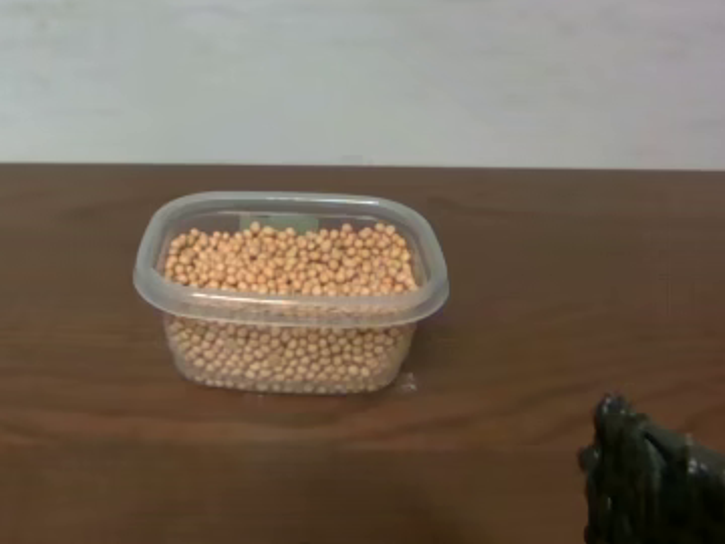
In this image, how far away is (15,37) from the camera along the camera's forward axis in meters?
0.514

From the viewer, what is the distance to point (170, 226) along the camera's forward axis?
36.4 cm

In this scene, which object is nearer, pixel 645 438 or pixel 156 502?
pixel 645 438

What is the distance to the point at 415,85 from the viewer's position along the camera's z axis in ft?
1.953

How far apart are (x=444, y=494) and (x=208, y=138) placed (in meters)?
0.399

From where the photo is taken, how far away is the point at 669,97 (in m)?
0.641

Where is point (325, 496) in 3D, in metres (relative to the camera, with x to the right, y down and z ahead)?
(-0.018, 0.103, 0.304)

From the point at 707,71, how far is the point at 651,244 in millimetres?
198

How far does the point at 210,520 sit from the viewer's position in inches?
11.13

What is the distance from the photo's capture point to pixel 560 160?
2.159 ft

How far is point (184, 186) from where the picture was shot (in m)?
0.561

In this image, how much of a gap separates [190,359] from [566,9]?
0.446m

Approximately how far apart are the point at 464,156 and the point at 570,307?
0.744ft

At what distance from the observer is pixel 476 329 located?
42.7 cm

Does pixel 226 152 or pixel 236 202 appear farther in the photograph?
pixel 226 152

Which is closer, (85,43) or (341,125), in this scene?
(85,43)

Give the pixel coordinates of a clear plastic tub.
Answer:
(291, 351)

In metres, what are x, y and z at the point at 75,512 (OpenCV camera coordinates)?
(-0.127, 0.107, 0.274)
